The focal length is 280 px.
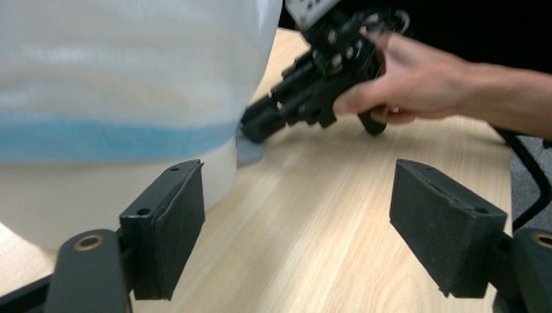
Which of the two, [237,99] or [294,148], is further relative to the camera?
[294,148]

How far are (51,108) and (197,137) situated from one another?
7.2cm

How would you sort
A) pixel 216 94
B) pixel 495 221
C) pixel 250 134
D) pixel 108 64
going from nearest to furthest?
1. pixel 495 221
2. pixel 108 64
3. pixel 216 94
4. pixel 250 134

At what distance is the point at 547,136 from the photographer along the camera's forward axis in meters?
0.257

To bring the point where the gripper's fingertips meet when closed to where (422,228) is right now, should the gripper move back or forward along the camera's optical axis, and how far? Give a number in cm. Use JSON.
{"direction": "back", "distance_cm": 2.9}

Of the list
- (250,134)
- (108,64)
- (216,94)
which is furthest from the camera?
(250,134)

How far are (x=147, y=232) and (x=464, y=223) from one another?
0.075m

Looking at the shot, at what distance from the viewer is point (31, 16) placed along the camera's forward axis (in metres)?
0.095

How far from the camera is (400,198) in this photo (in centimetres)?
9.6

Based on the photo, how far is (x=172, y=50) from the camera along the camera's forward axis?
0.125 meters

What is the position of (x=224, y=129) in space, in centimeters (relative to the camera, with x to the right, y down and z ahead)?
(-3.4, -1.8, 18.7)

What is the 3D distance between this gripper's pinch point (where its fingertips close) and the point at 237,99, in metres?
0.081

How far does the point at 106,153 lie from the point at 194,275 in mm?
110

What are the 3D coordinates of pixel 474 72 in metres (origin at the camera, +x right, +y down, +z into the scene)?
(0.163, -0.069, 0.230)

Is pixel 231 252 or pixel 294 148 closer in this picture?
pixel 231 252

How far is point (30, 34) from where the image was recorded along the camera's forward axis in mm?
97

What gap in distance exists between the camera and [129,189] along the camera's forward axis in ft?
0.595

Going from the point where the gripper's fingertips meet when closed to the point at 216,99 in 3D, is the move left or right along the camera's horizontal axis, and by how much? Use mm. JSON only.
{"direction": "left", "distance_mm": 43}

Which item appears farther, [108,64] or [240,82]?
[240,82]

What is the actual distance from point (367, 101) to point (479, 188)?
0.476 feet

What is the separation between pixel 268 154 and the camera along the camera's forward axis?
29.7cm

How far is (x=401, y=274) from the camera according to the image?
0.673ft

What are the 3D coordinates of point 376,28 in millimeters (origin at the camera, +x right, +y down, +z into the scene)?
(86, -110, 241)

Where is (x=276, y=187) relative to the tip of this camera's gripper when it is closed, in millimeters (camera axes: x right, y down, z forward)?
(-9, 21, 151)

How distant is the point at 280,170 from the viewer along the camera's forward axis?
28.0cm

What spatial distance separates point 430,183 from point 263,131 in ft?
0.667

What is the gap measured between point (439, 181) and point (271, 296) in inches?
5.93
